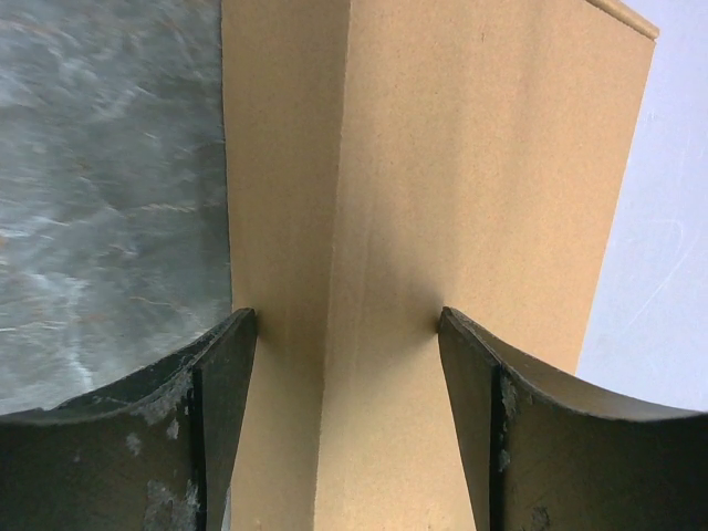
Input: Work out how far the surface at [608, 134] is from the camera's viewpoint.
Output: It's roughly 19.0 cm from the lens.
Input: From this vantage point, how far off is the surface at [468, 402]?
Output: Looks like 11.3 cm.
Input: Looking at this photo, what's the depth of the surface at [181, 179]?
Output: Roughly 14.2 cm from the viewpoint.
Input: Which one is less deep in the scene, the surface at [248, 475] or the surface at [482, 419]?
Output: The surface at [482, 419].
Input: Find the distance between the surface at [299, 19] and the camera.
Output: That's 10.2 cm.
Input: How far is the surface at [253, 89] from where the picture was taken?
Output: It's 12.2 cm away.
